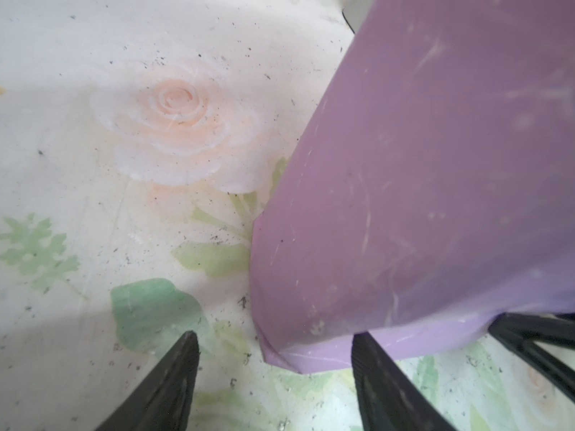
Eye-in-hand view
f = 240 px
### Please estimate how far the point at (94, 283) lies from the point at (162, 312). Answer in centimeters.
3.3

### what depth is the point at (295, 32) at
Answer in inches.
10.2

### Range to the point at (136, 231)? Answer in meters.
0.123

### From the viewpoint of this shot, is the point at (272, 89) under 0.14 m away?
no

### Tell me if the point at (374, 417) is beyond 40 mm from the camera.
yes

